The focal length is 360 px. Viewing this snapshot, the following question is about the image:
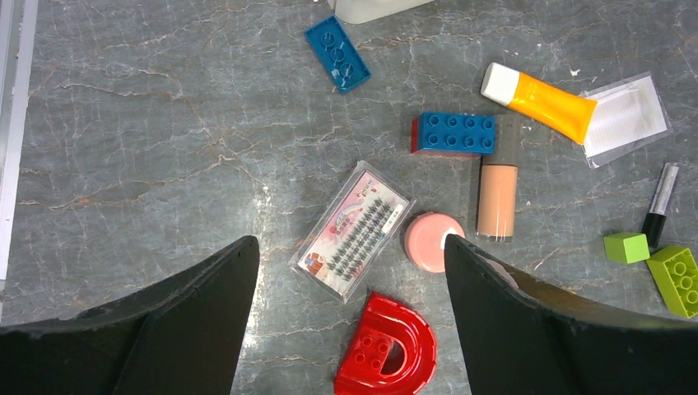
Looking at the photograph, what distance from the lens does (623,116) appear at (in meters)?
0.362

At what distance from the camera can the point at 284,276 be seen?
1.072ft

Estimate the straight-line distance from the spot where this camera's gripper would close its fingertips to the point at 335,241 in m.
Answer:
0.183

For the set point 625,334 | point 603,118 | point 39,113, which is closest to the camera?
point 625,334

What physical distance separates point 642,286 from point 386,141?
1.016ft

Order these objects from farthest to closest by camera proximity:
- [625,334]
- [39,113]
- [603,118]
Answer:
[603,118]
[39,113]
[625,334]

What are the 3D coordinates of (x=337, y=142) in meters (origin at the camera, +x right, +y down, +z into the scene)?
(-0.016, -0.052, 0.331)

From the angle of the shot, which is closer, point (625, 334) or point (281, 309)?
point (625, 334)

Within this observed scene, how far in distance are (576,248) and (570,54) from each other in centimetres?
19.7

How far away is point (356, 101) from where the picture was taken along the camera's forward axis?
33.3 centimetres

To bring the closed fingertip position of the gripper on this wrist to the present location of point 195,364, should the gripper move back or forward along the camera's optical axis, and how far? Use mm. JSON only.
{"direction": "back", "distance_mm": 61}

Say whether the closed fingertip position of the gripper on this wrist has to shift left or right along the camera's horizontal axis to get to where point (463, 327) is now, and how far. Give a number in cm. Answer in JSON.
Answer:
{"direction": "right", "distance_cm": 4.0}

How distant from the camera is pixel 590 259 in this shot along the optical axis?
0.361 meters

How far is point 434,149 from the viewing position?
0.303m

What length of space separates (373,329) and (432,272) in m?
0.078

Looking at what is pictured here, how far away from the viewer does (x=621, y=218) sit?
0.365 meters

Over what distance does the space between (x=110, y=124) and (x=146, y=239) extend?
0.105m

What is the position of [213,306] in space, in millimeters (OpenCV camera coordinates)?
(-39, 30, 98)

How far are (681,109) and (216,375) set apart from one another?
0.491 m

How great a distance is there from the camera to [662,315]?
37.1 centimetres

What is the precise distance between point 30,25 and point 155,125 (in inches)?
5.13

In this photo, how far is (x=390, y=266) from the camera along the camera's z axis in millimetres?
338

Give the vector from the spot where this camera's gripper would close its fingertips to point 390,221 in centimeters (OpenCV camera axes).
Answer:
(3.6, 0.3, 18.4)

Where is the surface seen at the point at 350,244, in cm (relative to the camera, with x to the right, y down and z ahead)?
(-0.4, 4.3, 33.2)

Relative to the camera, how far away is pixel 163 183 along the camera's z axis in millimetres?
314

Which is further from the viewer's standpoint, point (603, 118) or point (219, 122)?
point (603, 118)

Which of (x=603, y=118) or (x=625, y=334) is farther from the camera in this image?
(x=603, y=118)
